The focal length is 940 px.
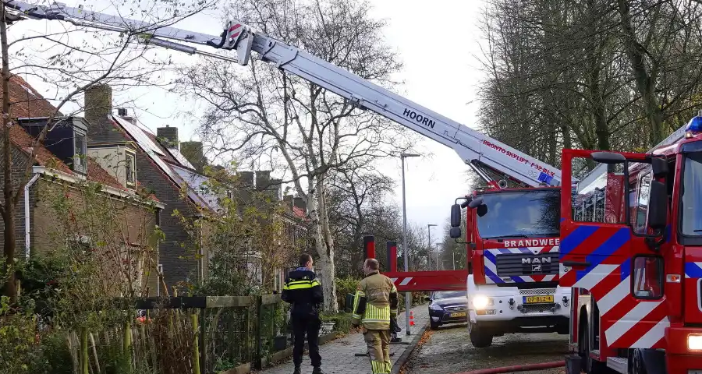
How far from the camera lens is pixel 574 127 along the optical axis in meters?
28.0

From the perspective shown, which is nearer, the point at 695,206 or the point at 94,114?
the point at 695,206

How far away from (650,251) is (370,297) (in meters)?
5.37

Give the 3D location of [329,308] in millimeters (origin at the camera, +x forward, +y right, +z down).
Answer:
(35945, -820, 4647)

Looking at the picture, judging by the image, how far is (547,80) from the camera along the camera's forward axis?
20441 millimetres

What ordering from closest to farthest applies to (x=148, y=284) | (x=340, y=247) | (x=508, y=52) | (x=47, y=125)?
(x=47, y=125) → (x=148, y=284) → (x=508, y=52) → (x=340, y=247)

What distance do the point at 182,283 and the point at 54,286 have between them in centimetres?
204

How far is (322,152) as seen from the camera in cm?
3490

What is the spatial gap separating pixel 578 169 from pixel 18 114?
639 inches

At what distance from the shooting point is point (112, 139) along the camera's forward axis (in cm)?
4123

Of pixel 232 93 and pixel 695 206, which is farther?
pixel 232 93

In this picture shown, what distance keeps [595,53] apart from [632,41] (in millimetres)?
1435

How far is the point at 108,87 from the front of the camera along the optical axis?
11727 mm

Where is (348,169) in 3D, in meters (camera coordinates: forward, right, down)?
(34.31, -0.10, -0.64)

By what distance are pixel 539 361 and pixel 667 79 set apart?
10.2 m

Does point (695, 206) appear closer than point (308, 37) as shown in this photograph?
Yes

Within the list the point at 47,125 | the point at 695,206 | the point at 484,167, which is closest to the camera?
the point at 695,206

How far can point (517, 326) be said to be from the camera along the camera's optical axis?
1632 cm

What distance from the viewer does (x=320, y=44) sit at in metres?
34.2

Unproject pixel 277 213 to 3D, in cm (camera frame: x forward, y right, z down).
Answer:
(2029, -159, 58)

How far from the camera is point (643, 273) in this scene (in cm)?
920

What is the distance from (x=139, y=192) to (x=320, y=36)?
20.2m

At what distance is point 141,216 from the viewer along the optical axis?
578 inches
